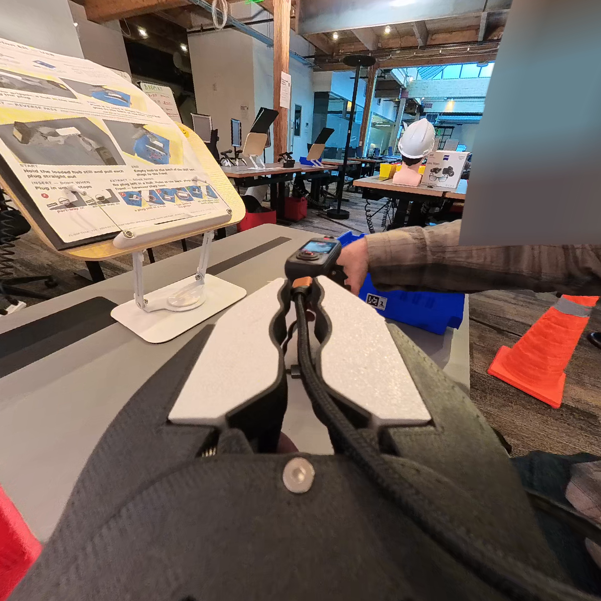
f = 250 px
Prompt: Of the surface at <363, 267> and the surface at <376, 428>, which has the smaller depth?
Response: the surface at <376, 428>

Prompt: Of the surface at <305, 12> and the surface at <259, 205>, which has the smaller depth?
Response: the surface at <259, 205>

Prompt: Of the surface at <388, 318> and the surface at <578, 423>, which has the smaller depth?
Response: the surface at <388, 318>

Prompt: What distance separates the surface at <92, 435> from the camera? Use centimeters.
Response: 29 cm

